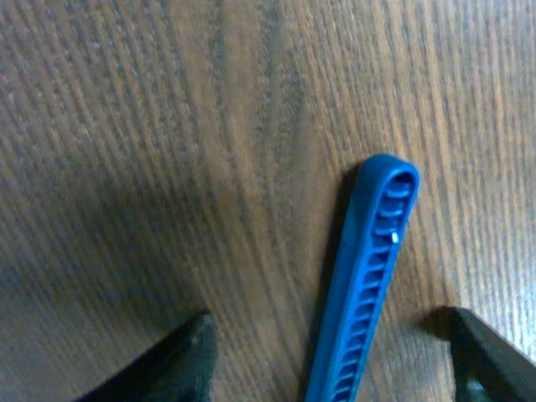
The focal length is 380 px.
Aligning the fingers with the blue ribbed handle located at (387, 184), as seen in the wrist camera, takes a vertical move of 4.1 centimetres up.
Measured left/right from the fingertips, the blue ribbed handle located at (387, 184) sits 1.3 centimetres right.
